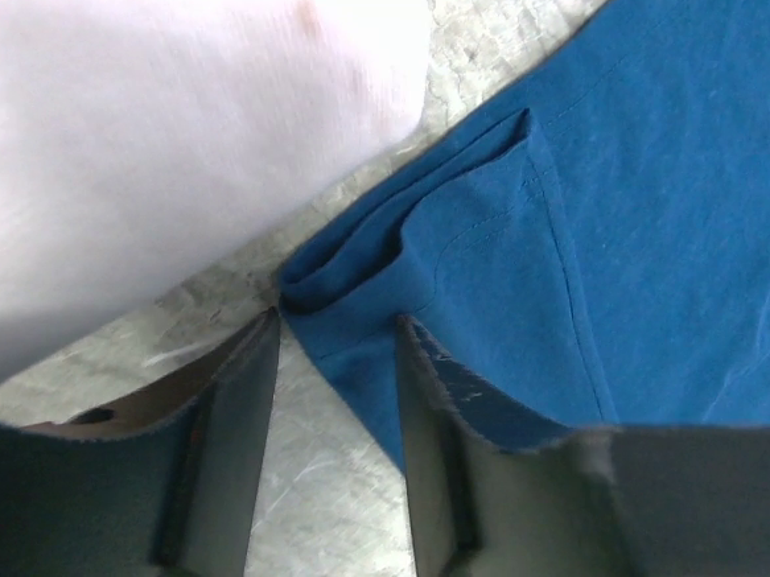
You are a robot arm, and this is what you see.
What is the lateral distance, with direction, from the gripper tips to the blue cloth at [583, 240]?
9.1cm to the right
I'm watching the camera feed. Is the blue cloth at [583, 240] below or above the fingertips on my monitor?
above
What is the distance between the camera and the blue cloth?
19.4cm
